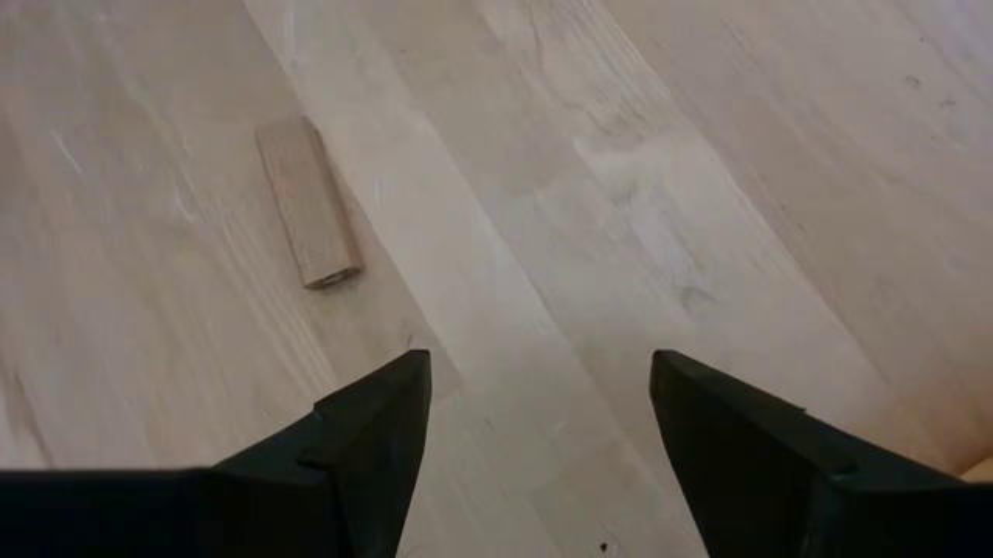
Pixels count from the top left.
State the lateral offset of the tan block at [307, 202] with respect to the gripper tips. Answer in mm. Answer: left 95mm
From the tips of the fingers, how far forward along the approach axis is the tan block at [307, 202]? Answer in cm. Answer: approx. 12.3cm
